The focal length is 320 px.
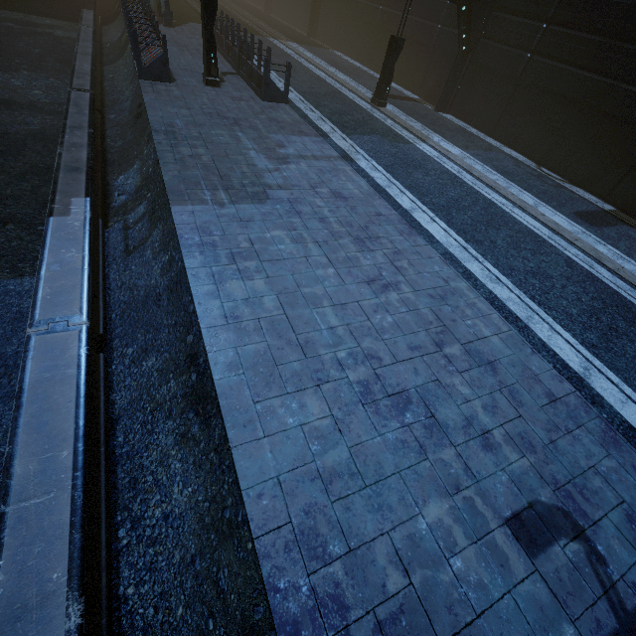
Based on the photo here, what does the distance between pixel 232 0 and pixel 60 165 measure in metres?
43.3

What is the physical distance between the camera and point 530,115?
1356cm

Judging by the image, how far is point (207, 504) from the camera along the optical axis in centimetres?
336

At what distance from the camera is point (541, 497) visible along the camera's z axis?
11.7 feet

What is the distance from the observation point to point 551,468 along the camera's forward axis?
3.85 meters

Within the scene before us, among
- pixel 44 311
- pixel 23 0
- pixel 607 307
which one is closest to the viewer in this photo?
pixel 44 311

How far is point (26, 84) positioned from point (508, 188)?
56.1ft

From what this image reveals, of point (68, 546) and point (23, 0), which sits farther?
point (23, 0)

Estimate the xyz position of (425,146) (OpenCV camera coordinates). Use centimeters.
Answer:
(407, -647, 1200)

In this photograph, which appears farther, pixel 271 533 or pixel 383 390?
pixel 383 390

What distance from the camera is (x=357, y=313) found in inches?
198

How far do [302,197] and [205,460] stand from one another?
5.81 meters

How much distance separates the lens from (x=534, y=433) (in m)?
4.14

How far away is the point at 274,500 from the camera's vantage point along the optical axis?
303 cm

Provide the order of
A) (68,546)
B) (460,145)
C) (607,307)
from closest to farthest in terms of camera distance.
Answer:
(68,546) → (607,307) → (460,145)

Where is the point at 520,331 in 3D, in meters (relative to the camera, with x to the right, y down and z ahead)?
(3.52, 0.23, 5.54)

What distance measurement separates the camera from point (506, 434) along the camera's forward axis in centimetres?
405

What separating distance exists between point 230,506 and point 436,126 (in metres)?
16.7

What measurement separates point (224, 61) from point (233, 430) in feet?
58.7

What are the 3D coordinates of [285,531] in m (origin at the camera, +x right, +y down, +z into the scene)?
(-0.29, 1.93, 2.88)

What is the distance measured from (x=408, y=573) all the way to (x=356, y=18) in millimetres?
30536

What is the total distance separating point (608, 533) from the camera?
3.46 metres

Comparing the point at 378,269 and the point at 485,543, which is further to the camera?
the point at 378,269
